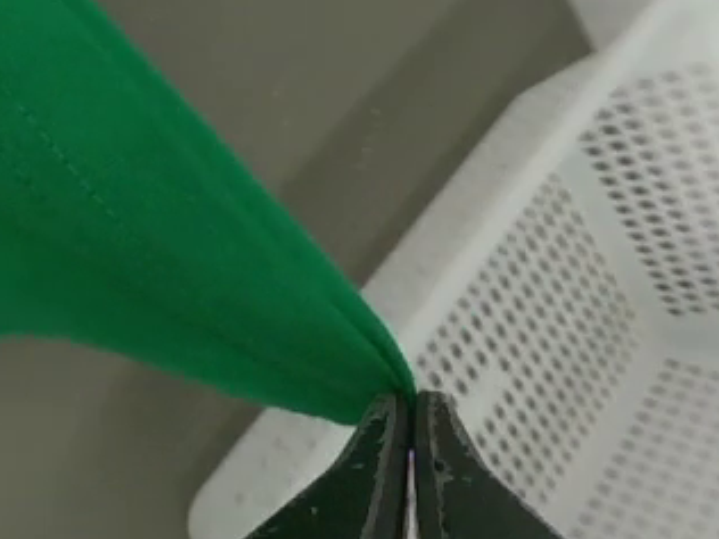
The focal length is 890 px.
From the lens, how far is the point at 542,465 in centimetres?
48.1

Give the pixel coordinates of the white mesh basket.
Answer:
[617, 335]

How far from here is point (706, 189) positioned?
1.512 ft

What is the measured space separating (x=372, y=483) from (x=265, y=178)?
0.917ft

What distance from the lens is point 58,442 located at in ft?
1.055

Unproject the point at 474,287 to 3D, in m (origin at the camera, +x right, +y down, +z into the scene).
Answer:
(0.058, 0.009, 0.444)

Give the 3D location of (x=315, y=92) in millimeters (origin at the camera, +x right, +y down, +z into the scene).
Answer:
(-18, -76, 387)

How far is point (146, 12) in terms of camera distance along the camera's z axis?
340 millimetres

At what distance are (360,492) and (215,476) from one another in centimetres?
27.0

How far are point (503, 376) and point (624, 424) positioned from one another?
0.105 m

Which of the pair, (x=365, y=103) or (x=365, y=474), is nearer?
(x=365, y=474)

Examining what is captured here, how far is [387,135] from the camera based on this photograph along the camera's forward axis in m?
0.412

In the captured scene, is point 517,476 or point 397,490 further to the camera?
point 517,476

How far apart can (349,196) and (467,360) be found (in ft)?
0.347

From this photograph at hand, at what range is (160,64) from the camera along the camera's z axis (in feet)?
1.126

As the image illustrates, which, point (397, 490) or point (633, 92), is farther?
point (633, 92)

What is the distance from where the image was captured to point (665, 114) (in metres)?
0.440

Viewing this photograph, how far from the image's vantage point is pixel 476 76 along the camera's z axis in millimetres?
447
